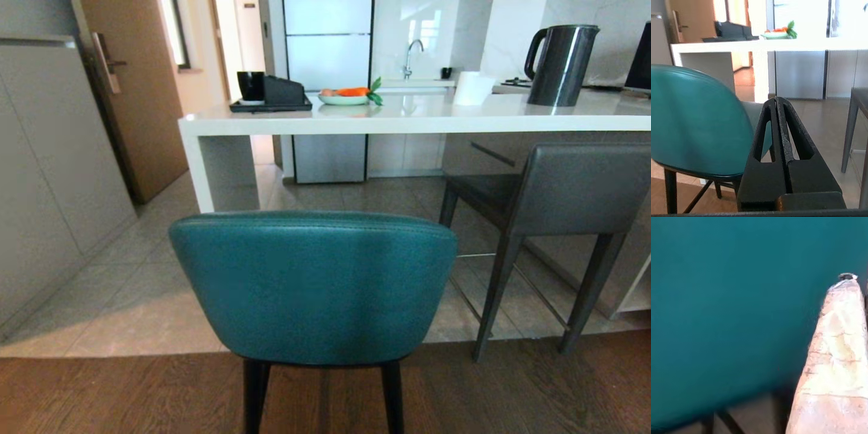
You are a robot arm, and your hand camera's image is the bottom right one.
> Give me the range from the camera to the teal stool @ (693, 276). [cm]
36.2
> How far does the camera sit from the spot at pixel (697, 404) in cm?
48.7
> So how far away from us is the spot at pixel (781, 245) in this picture in cm?
38.9
> Camera-to-spot at pixel (677, 377) range in cm?
44.0
> Tell me the distance from the viewpoint to the spot at pixel (790, 263). [cm]
41.1
> depth check: the spot at pixel (707, 234) vs the spot at pixel (743, 296), which is farther
spot at pixel (743, 296)
